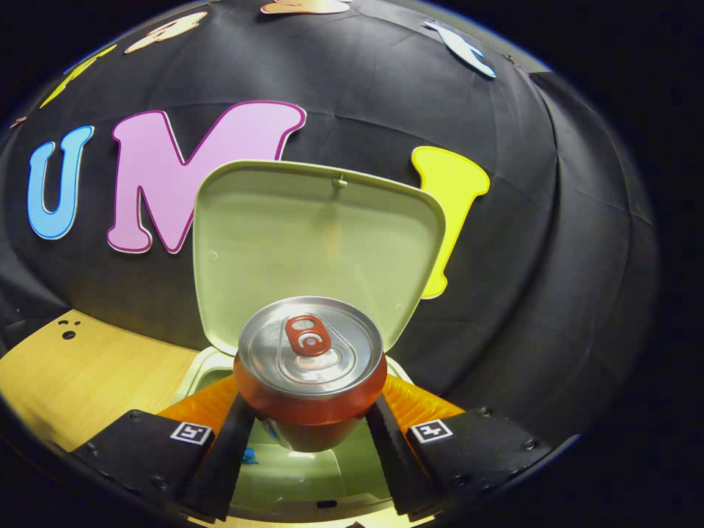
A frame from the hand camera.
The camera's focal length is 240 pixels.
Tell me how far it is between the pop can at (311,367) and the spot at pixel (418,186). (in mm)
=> It's about 347mm.
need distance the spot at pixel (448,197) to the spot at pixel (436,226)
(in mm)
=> Straight line: 225mm.
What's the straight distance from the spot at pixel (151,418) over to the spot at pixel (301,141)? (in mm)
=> The distance is about 373mm.
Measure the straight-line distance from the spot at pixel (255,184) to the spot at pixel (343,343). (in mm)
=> My estimate is 119mm.
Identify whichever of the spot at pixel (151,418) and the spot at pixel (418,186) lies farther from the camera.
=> the spot at pixel (418,186)
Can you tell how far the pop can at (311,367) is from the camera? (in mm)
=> About 82mm.
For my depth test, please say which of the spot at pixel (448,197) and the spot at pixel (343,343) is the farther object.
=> The spot at pixel (448,197) is further away.
